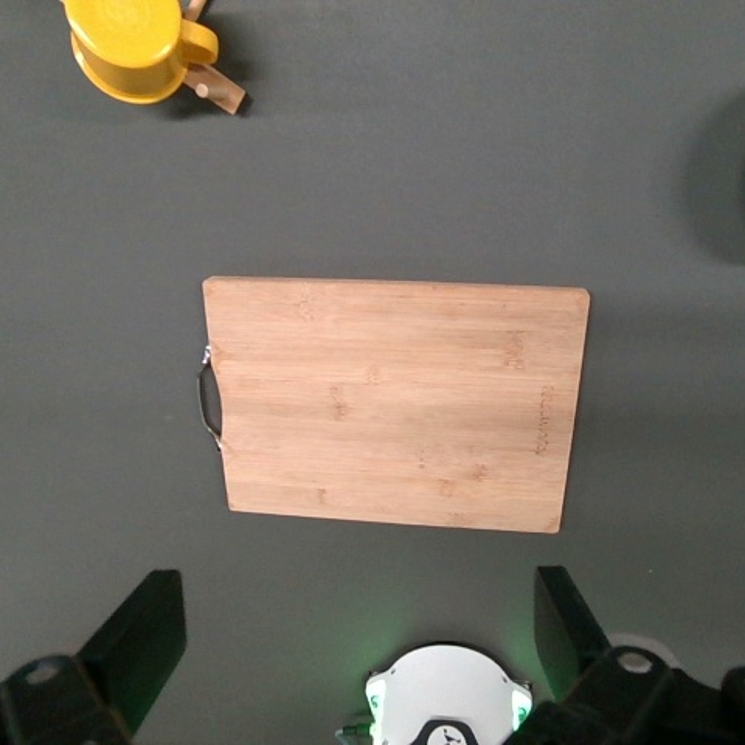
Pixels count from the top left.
Q: Is the wooden cutting board at (385, 402) narrow enough relative to a 60 centimetres gripper opening?
A: yes
Q: With respect to the wooden cutting board at (385, 402), is the yellow cup on the right or the left as seen in the photo?
A: left
Q: In this wrist-camera image, is the wooden cutting board at (385, 402) farther from the camera than the yellow cup or closer to it?
A: farther
Q: On screen, is the yellow cup positioned down or up compared with the wooden cutting board at (385, 402)?
A: up
